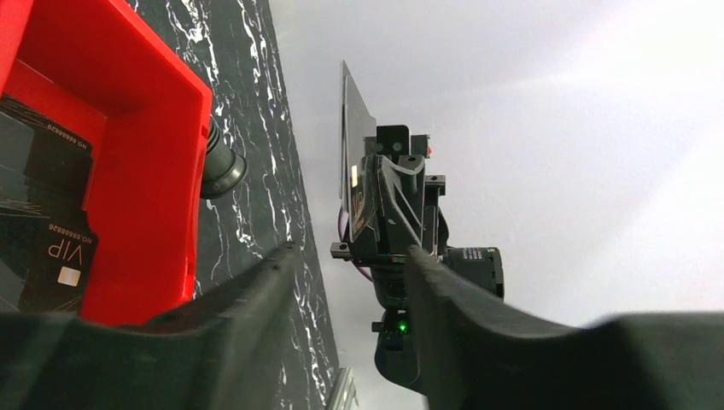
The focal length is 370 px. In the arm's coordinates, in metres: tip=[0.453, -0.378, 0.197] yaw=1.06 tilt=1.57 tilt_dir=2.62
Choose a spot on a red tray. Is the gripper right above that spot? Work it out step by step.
Red tray: at (91, 68)
Spot straight below the gripper: (35, 292)
Offset right in the image ≈ -0.049 m, ignoring height (the point only appears right of the landing spot because of the viewpoint)
Offset up in the image ≈ 0.115 m
Image right, in the arm's axes = (cos(yaw), sin(yaw)) = (cos(1.06), sin(1.06)) = (0.489, 0.872)
Image up, in the arm's axes = (-sin(yaw), cos(yaw)) = (-0.872, 0.489)
Move = offset right × image right + offset up × image up = -0.049 × (0.489, 0.872) + 0.115 × (-0.872, 0.489) = (-0.124, 0.014) m
Target = tip + move = (0.453, -0.378) + (-0.124, 0.014) = (0.329, -0.364) m
Length of the move = √((-0.124)² + 0.014²) = 0.125 m
Lined up (within 0.02 m)? 0.125 ≥ 0.02, so no
